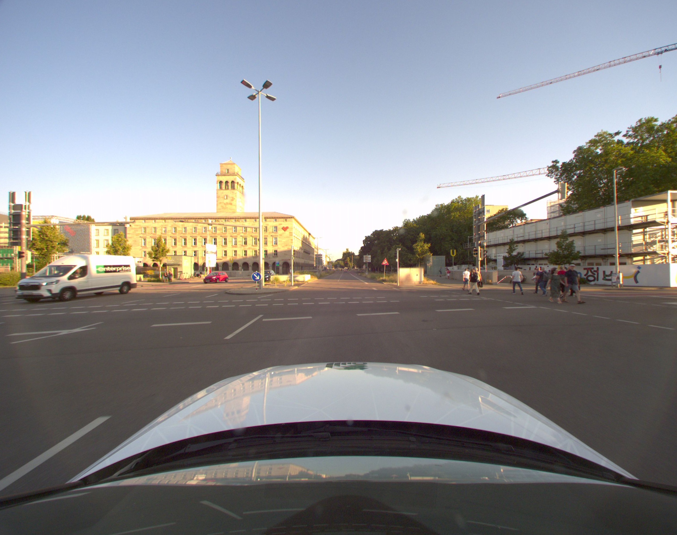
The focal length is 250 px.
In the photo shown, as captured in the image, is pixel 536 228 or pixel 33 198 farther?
pixel 536 228

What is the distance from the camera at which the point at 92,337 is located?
20.3ft

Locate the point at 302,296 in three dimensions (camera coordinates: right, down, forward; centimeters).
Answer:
(-246, 183, 1536)

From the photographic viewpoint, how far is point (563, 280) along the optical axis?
39.3 ft

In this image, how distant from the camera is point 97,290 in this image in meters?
15.9

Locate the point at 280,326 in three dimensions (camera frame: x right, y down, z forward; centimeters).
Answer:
(-179, 169, 720)

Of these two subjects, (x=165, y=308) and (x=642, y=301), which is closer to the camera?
(x=165, y=308)

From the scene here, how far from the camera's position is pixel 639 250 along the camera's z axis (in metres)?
26.1

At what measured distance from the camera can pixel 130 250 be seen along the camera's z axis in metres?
31.6

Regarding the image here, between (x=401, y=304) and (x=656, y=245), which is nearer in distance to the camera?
(x=401, y=304)

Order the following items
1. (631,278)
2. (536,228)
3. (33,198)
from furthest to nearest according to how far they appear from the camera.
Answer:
(536,228) > (631,278) > (33,198)

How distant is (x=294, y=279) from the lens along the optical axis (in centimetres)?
2682

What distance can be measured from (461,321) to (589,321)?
3.61 meters

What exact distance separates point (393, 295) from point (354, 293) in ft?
9.34

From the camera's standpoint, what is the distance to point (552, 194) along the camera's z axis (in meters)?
13.6

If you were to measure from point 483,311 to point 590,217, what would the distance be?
3321cm

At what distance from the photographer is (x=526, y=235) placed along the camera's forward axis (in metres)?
40.6

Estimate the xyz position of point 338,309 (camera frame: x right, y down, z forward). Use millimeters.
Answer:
(-175, 1713, 10213)

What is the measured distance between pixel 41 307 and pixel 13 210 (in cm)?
1340

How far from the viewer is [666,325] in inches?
260

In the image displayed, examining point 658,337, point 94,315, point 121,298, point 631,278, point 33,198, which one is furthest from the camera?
point 631,278

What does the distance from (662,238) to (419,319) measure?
35.9 meters

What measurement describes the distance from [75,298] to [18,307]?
6.79 ft
